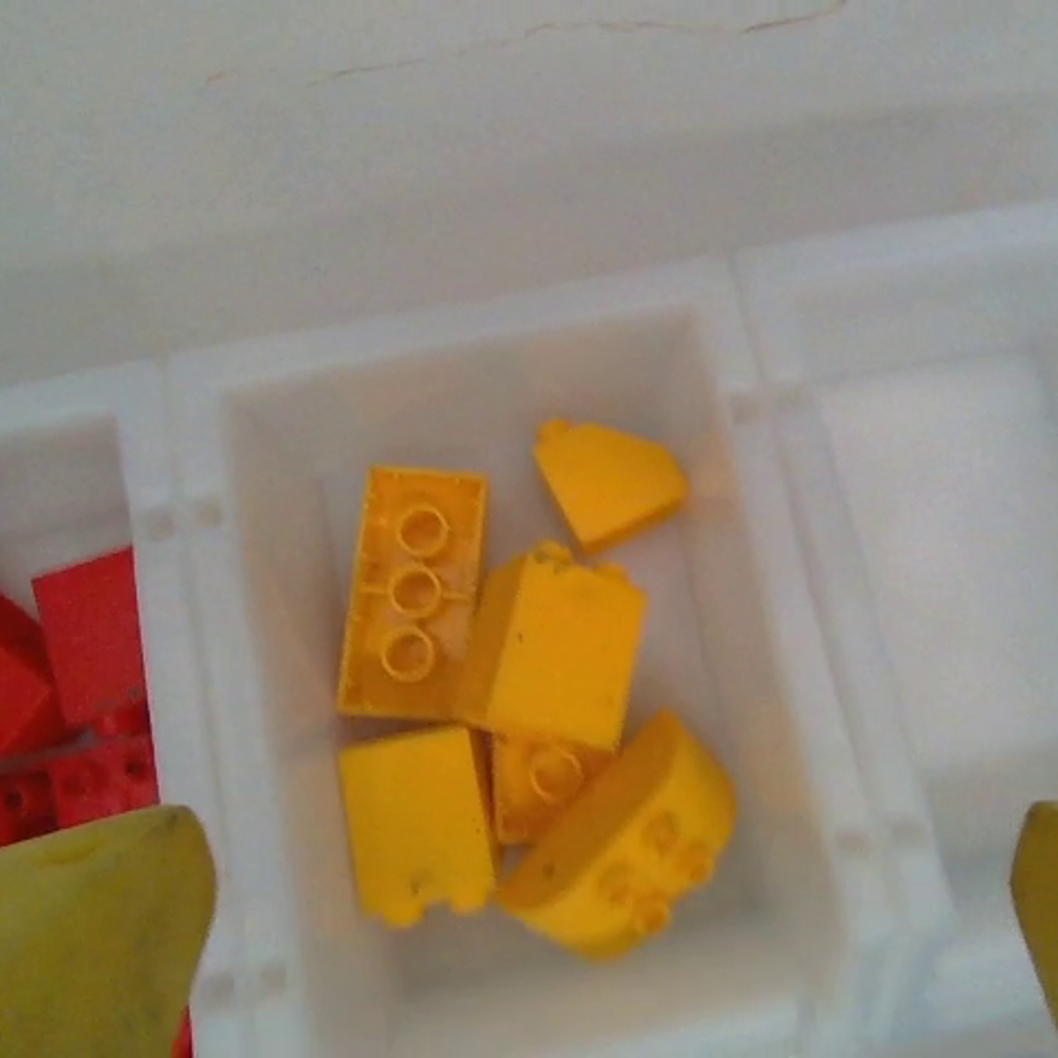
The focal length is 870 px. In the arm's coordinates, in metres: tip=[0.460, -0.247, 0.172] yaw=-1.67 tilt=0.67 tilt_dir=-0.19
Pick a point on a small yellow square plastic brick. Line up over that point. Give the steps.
Small yellow square plastic brick: pixel (415, 792)
Where the gripper would land: (574, 776)
Offset right in the image ≈ -0.038 m
Offset up in the image ≈ -0.003 m
Image right, in the arm's axes = (cos(yaw), sin(yaw)) = (cos(-1.67), sin(-1.67)) = (-0.099, -0.995)
Image up, in the arm's axes = (-sin(yaw), cos(yaw)) = (0.995, -0.099)
Move = offset right × image right + offset up × image up = -0.038 × (-0.099, -0.995) + (-0.003) × (0.995, -0.099) = (0.001, 0.038) m
Target = tip + move = (0.460, -0.247) + (0.001, 0.038) = (0.461, -0.209) m
Length of the move = √(0.001² + 0.038²) = 0.038 m
Lined up before the move (within 0.02 m)? 0.038 ≥ 0.02, so no
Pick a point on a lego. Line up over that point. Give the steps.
Lego: pixel (642, 838)
Where the gripper would land: (574, 776)
Offset right in the image ≈ 0.016 m
Offset up in the image ≈ -0.013 m
Image right, in the arm's axes = (cos(yaw), sin(yaw)) = (cos(-1.67), sin(-1.67)) = (-0.099, -0.995)
Image up, in the arm's axes = (-sin(yaw), cos(yaw)) = (0.995, -0.099)
Move = offset right × image right + offset up × image up = 0.016 × (-0.099, -0.995) + (-0.013) × (0.995, -0.099) = (-0.015, -0.015) m
Target = tip + move = (0.460, -0.247) + (-0.015, -0.015) = (0.445, -0.262) m
Length of the move = √((-0.015)² + (-0.015)²) = 0.021 m
Lined up before the move (within 0.02 m)? 0.021 ≥ 0.02, so no
